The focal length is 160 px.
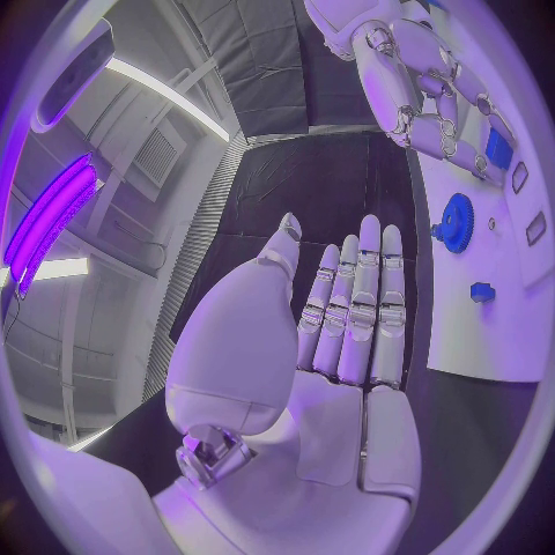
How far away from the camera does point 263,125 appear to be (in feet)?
3.711

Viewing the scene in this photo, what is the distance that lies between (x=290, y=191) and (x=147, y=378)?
1966 mm

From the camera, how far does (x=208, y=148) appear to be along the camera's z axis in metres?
1.844

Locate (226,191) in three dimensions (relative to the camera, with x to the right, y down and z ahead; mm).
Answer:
(-501, -648, 1323)

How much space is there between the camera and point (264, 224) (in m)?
0.958

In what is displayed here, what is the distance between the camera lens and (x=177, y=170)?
1.829 metres

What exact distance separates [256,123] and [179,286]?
136.2cm

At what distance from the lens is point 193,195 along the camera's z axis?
1625mm

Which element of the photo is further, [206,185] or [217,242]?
[206,185]

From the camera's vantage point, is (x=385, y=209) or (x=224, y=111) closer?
(x=385, y=209)

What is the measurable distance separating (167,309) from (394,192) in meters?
1.931

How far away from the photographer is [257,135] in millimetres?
1217

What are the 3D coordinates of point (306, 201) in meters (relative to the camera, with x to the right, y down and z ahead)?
(0.158, -0.365, 0.881)

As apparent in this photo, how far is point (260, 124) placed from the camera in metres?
1.125

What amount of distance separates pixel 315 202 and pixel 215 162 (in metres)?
1.466

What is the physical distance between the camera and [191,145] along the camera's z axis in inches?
74.05

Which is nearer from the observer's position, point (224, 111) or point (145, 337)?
point (145, 337)

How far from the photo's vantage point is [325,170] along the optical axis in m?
0.894

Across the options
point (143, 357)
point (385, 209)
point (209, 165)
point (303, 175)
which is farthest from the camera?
point (209, 165)

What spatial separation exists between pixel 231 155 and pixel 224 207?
0.716 metres

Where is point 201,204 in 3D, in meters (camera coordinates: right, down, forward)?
(-0.820, -0.626, 1.459)

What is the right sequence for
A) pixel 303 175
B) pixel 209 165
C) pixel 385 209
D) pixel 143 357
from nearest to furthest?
pixel 385 209 < pixel 303 175 < pixel 143 357 < pixel 209 165

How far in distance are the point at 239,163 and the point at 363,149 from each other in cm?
103.1
